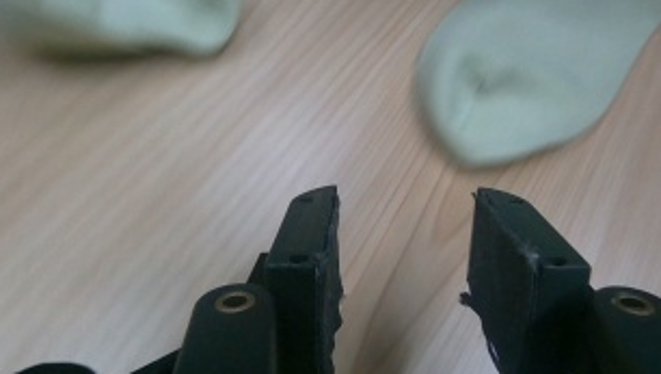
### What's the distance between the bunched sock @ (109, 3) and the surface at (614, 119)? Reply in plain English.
It's about 199 mm.

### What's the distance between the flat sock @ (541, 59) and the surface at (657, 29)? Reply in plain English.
It's about 73 mm.

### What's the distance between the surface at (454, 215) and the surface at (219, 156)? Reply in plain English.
It's about 79 mm.

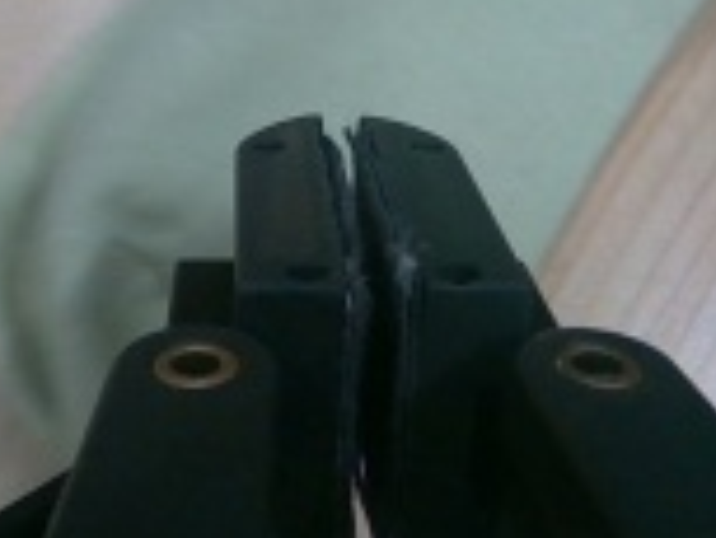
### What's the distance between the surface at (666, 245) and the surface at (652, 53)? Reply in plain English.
It's about 36 mm.

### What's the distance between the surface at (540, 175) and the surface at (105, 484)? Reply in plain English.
It's about 120 mm.

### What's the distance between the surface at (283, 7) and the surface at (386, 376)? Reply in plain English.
It's about 107 mm.

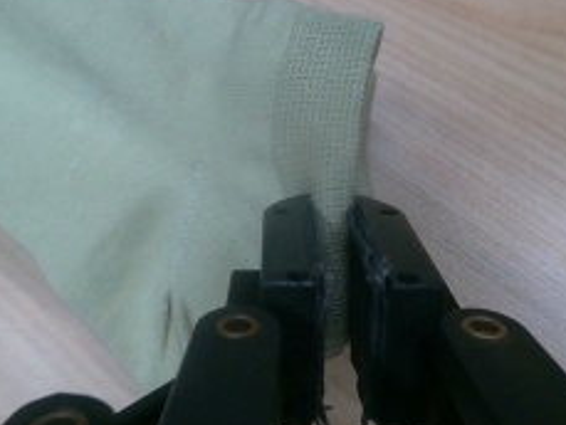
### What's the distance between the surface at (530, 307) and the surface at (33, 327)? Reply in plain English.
It's about 144 mm.

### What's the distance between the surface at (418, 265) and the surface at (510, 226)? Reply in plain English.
It's about 92 mm.

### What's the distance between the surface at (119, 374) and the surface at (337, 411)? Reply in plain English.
It's about 61 mm.

